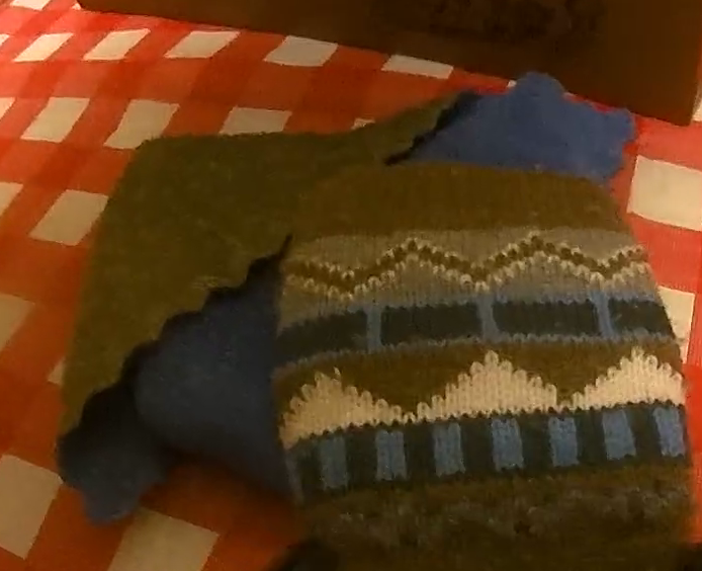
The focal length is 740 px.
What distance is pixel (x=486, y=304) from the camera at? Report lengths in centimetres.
16.8 centimetres.
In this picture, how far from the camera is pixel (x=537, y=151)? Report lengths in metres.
0.233 metres.
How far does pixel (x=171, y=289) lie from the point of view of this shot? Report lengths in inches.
8.0 inches.
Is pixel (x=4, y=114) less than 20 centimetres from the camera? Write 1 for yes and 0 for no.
0
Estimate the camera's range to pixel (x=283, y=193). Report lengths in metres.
0.230 metres.
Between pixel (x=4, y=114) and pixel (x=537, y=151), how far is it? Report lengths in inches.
10.4 inches.
